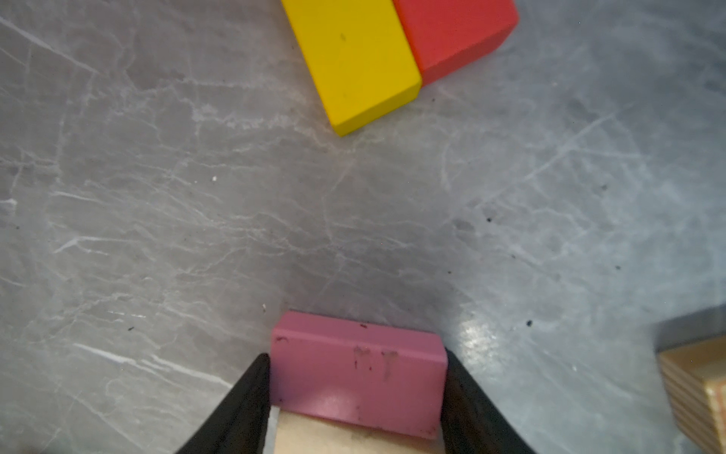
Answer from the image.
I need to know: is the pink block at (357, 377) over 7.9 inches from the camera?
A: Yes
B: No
B

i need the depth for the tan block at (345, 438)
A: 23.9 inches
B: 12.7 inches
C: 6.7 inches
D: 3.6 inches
D

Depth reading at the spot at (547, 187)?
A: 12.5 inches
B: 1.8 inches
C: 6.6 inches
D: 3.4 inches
D

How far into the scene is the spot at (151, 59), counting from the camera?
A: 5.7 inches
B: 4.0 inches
B

